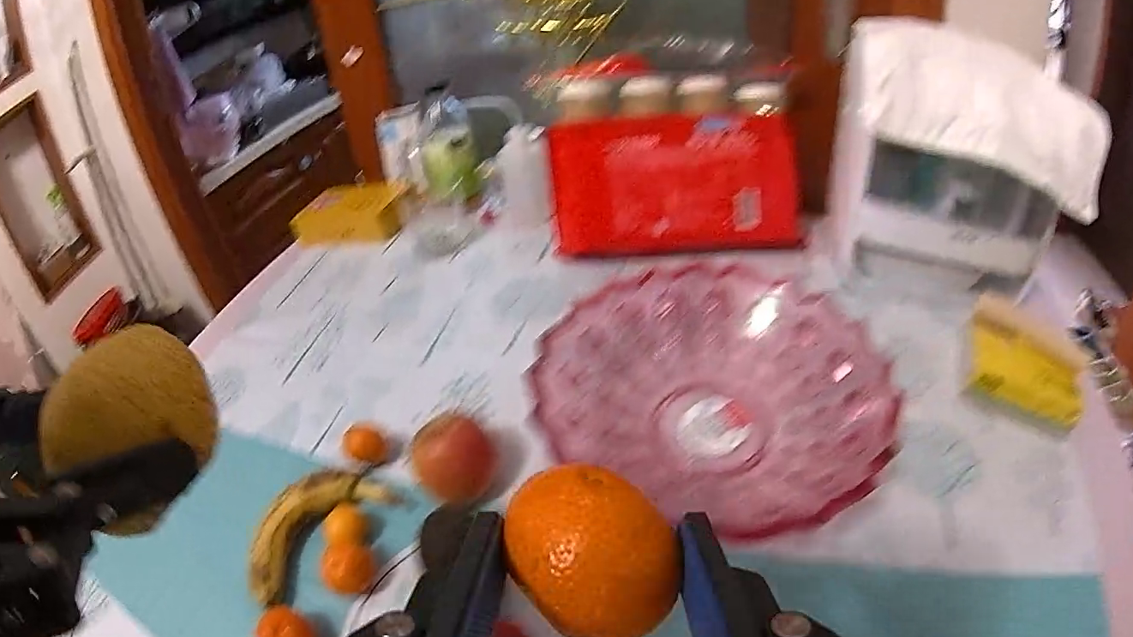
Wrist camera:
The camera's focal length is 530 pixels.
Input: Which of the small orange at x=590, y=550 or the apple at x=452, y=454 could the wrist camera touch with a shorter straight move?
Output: the small orange
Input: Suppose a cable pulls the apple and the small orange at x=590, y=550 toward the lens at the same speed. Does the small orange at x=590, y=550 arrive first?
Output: yes
